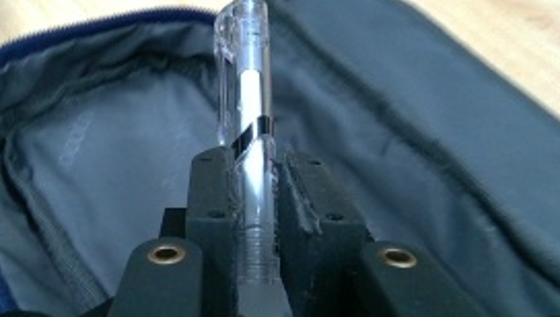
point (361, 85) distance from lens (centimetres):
17
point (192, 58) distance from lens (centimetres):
19
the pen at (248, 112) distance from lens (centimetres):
10
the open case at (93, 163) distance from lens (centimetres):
16
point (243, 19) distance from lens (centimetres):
12
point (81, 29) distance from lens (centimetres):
16
